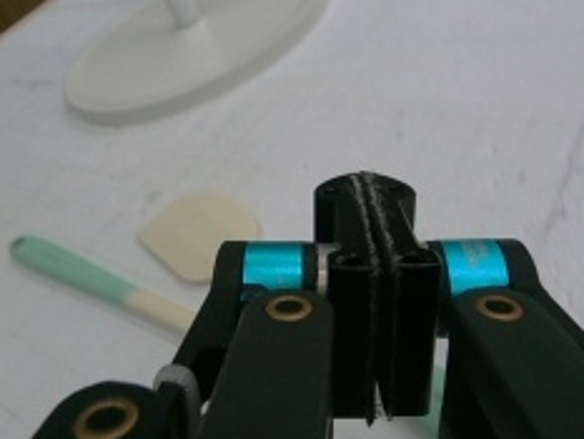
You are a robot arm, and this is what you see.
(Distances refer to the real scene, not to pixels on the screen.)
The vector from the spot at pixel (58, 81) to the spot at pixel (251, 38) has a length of nineteen centimetres.
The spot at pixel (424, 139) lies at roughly twenty-three centimetres from the camera.
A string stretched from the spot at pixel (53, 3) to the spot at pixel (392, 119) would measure fifty-three centimetres.
